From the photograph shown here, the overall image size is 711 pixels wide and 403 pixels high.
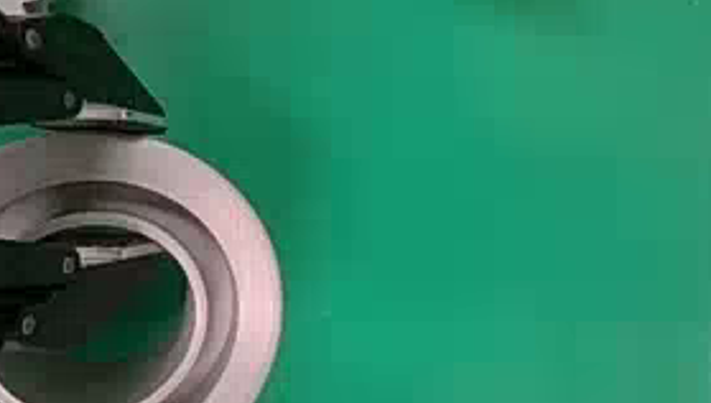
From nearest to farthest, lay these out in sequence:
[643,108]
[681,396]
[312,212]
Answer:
[312,212], [643,108], [681,396]

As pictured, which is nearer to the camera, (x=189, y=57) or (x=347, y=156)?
(x=189, y=57)

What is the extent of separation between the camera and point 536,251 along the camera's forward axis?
308 millimetres

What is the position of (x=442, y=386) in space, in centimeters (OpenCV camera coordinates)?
(4.5, 9.5, 28.4)

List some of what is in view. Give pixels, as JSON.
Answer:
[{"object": "gray ring", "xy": [243, 266]}]

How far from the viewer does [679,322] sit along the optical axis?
371 millimetres

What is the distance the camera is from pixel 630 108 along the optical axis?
336 mm

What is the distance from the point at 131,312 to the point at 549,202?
222mm

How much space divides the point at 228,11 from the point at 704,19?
328 millimetres

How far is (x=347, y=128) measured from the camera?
0.830 ft

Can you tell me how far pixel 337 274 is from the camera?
25.5cm

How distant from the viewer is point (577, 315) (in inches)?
12.81

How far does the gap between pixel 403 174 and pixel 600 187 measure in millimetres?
140

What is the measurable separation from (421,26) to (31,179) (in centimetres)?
18.5

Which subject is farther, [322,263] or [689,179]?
[689,179]

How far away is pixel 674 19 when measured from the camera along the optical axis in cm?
35.0

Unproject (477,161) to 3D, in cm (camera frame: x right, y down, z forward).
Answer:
(6.4, -2.1, 28.6)

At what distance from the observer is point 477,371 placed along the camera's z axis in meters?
0.294
